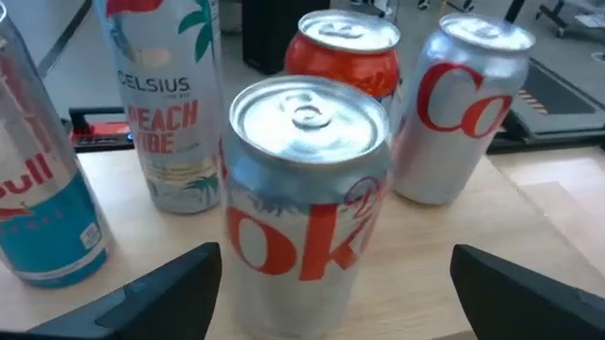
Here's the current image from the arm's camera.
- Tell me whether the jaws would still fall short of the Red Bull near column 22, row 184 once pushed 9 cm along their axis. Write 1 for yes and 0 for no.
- 0
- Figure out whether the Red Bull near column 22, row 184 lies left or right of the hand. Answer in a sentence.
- Relative to my fingers, the Red Bull near column 22, row 184 is on my left.
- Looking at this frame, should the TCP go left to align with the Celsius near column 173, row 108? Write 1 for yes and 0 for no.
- 1
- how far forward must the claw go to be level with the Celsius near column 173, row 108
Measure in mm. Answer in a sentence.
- Moving straight along its axis, the tool tip reaches the level of the Celsius near column 173, row 108 after 92 mm.
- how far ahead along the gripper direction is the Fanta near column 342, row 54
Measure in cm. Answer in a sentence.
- The approach depth from the fingertips to the Fanta near column 342, row 54 is about 9.2 cm.
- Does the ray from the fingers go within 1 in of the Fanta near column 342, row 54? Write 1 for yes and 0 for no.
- 0
